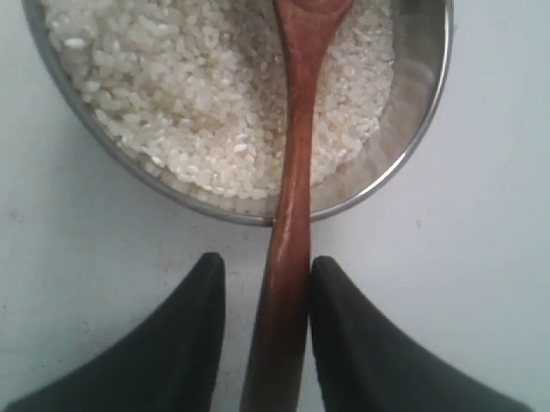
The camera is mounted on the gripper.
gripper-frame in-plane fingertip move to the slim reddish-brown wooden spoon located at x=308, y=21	0.4 inches right / 2.9 inches up
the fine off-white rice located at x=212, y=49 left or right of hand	Left
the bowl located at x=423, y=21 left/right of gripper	Right
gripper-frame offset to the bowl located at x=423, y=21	2.2 inches right / 2.9 inches up / 2.7 inches forward
